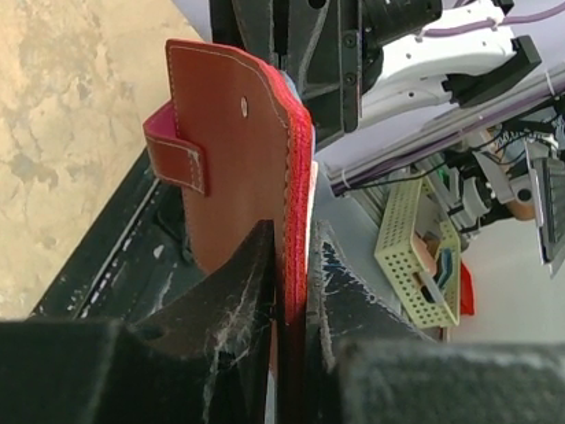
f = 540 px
The off-center distance of the red cover at (231, 137) from the gripper centerline is 1.8 centimetres to the left.
Depth-wise, along the approach, the red cover at (231, 137) lies in front of the fingers by 2.2 centimetres.
